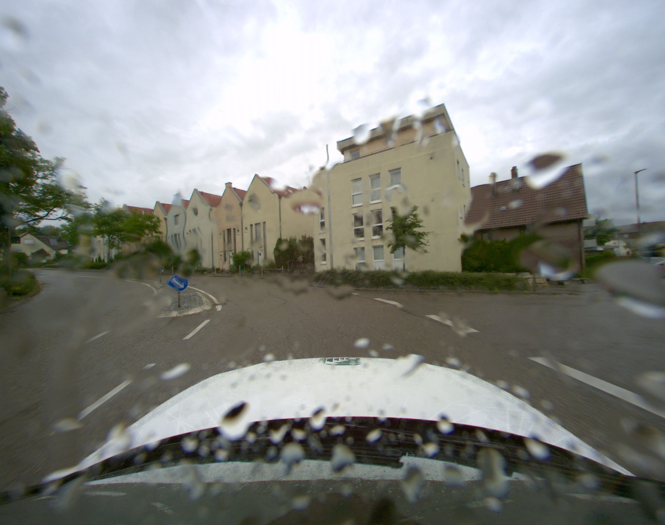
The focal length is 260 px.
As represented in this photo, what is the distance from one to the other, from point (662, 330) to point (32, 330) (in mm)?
14987

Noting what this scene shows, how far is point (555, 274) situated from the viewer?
22.5 meters

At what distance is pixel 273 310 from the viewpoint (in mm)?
8228

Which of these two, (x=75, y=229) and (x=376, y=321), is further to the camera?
(x=75, y=229)

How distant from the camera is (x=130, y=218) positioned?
36.1m

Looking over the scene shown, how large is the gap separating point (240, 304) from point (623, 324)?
1061 centimetres

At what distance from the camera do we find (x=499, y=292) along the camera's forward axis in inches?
443

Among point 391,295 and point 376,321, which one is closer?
point 376,321

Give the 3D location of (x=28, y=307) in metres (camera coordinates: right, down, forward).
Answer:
(-13.27, 1.95, 11.45)

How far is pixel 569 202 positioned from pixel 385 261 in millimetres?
18524

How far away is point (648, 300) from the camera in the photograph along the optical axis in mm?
9805

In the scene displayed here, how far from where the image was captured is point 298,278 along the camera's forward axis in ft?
63.7

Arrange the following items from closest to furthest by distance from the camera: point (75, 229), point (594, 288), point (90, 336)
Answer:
1. point (90, 336)
2. point (594, 288)
3. point (75, 229)

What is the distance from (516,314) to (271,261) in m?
22.1

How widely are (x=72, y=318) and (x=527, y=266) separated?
69.3 ft

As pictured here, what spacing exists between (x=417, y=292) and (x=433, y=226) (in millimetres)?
7898

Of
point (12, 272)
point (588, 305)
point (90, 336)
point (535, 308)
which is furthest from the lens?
point (12, 272)

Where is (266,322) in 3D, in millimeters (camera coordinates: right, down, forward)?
(-1689, 1521, 6652)

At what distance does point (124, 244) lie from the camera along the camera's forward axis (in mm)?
41764

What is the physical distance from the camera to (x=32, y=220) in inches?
910

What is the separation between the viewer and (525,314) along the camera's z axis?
256 inches

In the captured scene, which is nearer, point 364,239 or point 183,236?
point 364,239

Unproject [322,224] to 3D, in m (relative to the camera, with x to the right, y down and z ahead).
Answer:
(-0.90, -3.52, 24.03)
